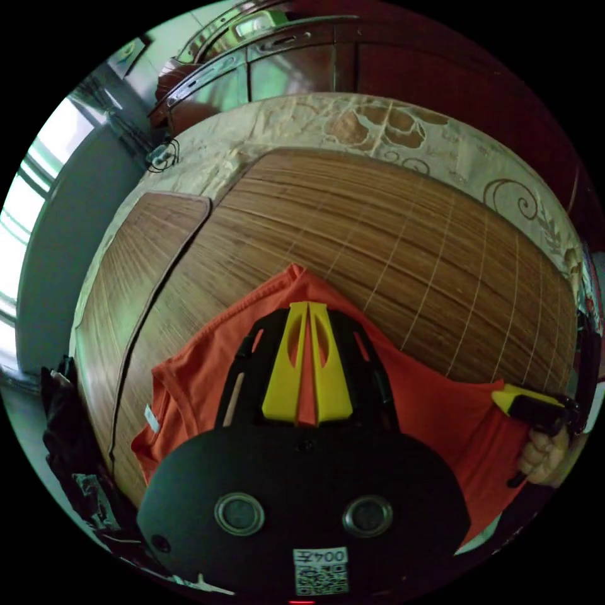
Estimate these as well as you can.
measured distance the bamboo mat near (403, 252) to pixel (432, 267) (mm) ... 52
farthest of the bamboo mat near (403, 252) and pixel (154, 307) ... pixel (154, 307)
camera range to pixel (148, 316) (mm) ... 335
